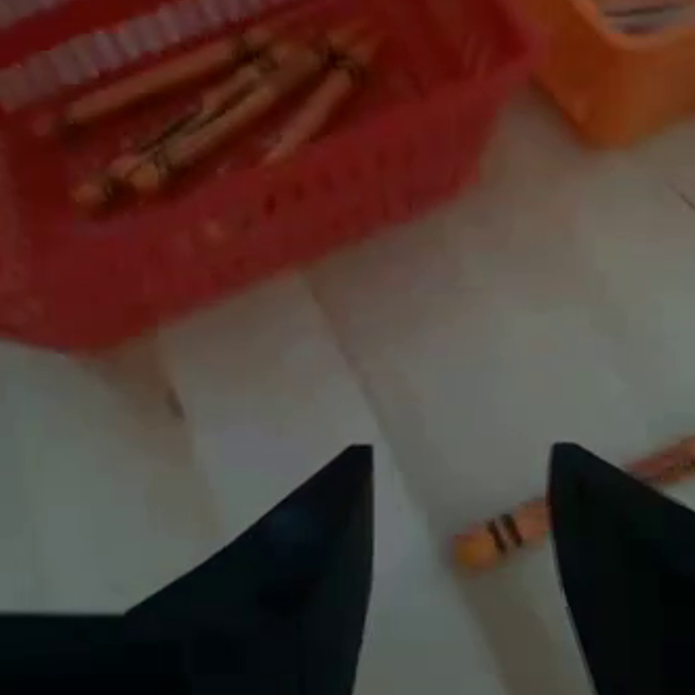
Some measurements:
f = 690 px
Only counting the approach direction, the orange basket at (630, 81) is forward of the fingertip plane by 2.9 inches.
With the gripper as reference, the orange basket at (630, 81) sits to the right.
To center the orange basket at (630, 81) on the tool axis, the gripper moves 1.7 inches right and 2.3 inches up.
